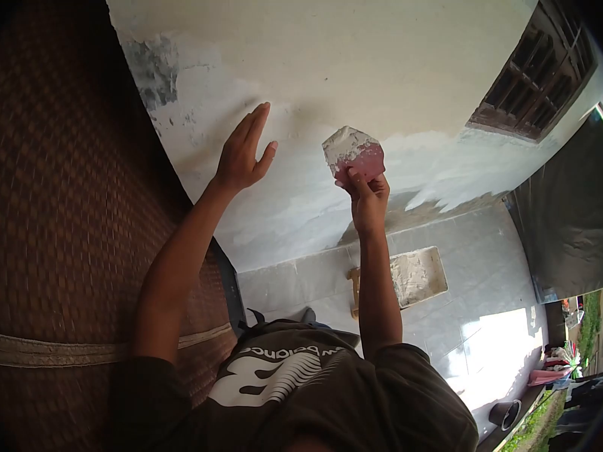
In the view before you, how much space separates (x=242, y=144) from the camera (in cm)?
34.9

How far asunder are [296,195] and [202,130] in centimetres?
43.8

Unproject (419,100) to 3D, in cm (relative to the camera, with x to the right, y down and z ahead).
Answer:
(31.2, -33.1, 48.4)

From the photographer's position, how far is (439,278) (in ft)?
3.776

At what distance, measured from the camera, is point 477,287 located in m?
1.653

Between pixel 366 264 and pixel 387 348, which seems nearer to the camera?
pixel 387 348

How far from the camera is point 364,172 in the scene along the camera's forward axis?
386 millimetres

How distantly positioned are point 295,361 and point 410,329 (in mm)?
1529

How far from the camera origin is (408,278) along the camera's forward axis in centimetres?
111.5

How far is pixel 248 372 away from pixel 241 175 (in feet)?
1.007

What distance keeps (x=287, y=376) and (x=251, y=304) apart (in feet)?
4.109

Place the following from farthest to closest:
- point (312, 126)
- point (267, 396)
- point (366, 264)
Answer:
point (312, 126) > point (366, 264) > point (267, 396)

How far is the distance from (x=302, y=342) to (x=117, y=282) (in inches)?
13.62

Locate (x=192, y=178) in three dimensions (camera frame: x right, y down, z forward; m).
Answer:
(-0.287, -0.127, 0.557)

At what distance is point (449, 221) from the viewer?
1880 millimetres

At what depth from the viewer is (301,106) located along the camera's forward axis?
0.450 m

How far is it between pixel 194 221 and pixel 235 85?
255 mm

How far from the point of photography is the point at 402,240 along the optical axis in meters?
1.768

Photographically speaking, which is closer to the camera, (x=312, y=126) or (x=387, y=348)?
(x=387, y=348)

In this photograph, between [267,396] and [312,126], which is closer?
[267,396]

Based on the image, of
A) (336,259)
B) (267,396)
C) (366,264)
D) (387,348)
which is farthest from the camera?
(336,259)

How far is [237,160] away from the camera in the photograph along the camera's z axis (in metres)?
0.359

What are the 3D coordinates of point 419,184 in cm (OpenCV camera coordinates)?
(58.0, -20.5, 101.8)
